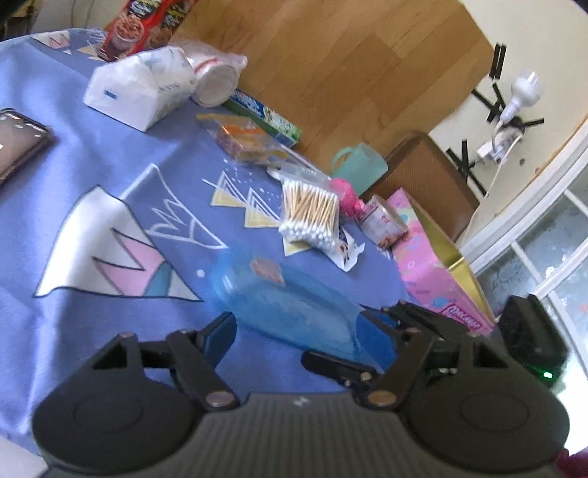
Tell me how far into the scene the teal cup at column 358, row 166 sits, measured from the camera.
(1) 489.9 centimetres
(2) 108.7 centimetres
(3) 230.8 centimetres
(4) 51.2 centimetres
(4)
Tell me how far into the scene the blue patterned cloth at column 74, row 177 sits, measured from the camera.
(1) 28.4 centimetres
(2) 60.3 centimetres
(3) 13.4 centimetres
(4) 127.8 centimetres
(3)
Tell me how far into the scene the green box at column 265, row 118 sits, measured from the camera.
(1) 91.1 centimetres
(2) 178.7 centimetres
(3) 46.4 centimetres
(3)
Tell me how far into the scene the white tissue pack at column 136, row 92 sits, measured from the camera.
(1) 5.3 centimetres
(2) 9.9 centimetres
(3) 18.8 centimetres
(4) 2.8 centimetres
(3)
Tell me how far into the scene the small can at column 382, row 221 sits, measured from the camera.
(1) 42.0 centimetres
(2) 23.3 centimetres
(1)
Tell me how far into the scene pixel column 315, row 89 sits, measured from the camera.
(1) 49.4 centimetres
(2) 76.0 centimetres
(1)
